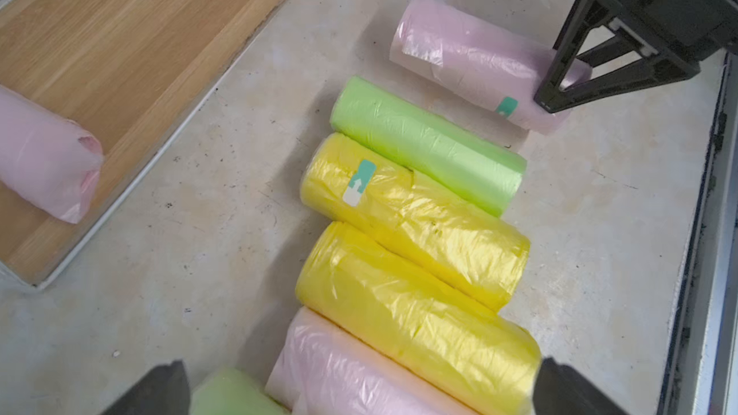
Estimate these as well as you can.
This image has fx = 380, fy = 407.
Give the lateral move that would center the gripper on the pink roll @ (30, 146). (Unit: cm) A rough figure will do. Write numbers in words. left: nineteen centimetres
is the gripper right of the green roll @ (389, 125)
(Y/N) N
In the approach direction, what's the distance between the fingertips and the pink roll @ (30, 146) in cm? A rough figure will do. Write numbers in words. fourteen centimetres
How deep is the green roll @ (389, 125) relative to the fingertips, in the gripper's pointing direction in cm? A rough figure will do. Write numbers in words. seventeen centimetres
